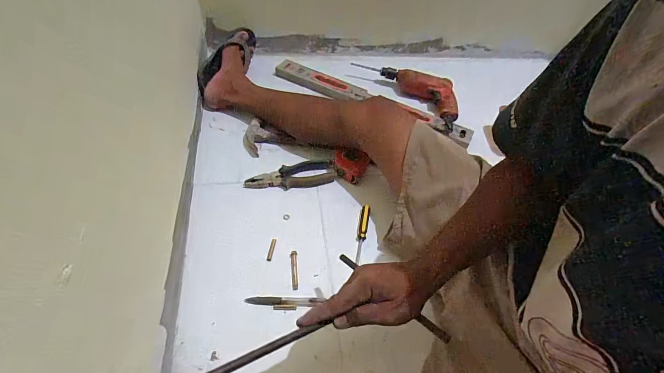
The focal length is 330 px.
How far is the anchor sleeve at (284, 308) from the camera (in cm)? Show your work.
Opposite edges: (272, 307), (297, 307)
True span parallel to the image plane: about 4.1 cm
Apparent span = 297 - 272 = 25 px
Distance from the camera = focal length * true span / apparent span = 330 * 4.1 / 25 = 54.1 cm
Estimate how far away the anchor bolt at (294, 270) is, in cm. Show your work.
Opposite edges: (293, 250), (294, 290)
True span parallel to the image plane: about 7.2 cm
Apparent span = sqrt((294 - 293)^2 + (290 - 250)^2) = 40 px
Distance from the camera = focal length * true span / apparent span = 330 * 7.2 / 40 = 59.4 cm
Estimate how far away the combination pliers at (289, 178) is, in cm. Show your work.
Opposite edges: (243, 182), (336, 171)
True span parallel to the image plane: about 19.9 cm
Apparent span = sqrt((336 - 243)^2 + (182 - 171)^2) = 94 px
Distance from the camera = focal length * true span / apparent span = 330 * 19.9 / 94 = 69.9 cm
